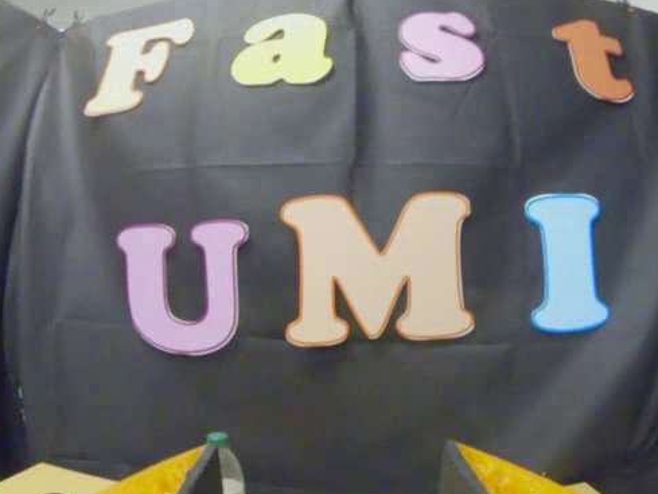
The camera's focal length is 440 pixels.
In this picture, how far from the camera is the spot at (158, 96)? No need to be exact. 90 centimeters
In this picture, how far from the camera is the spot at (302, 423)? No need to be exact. 78 centimeters
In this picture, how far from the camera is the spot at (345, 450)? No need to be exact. 77 centimeters
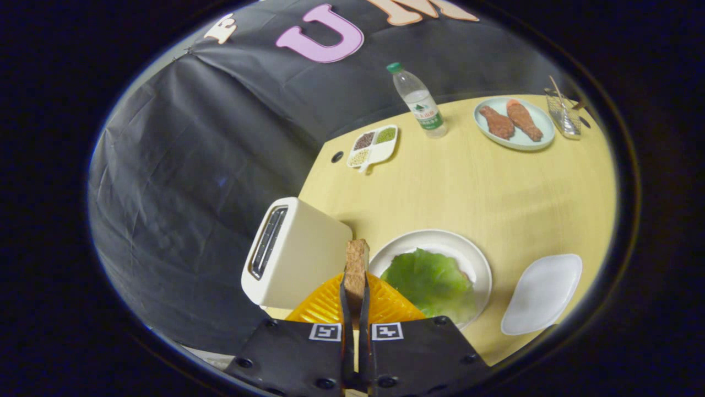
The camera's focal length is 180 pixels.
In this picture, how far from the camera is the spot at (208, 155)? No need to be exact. 54 centimeters
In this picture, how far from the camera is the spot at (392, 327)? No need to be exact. 6 centimeters
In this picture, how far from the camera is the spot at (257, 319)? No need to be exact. 65 centimeters
